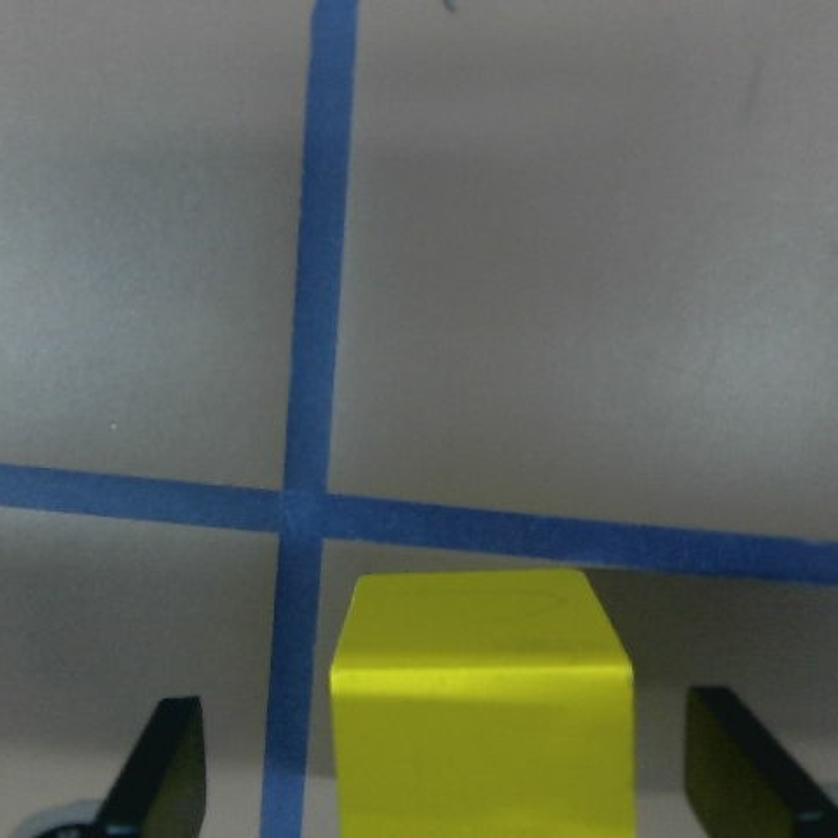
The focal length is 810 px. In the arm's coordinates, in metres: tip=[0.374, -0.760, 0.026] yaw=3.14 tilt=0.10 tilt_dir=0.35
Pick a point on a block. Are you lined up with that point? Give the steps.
Block: at (482, 685)
Spot straight below the gripper: (439, 711)
Offset right in the image ≈ 0.008 m
Offset up in the image ≈ 0.022 m
Image right, in the arm's axes = (cos(yaw), sin(yaw)) = (cos(3.14), sin(3.14)) = (-1.000, 0.002)
Image up, in the arm's axes = (-sin(yaw), cos(yaw)) = (-0.002, -1.000)
Move = offset right × image right + offset up × image up = 0.008 × (-1.000, 0.002) + 0.022 × (-0.002, -1.000) = (-0.008, -0.022) m
Target = tip + move = (0.374, -0.760) + (-0.008, -0.022) = (0.366, -0.782) m
Distance to move = √((-0.008)² + (-0.022)²) = 0.023 m
Lined up (within 0.02 m)? 0.023 ≥ 0.02, so no
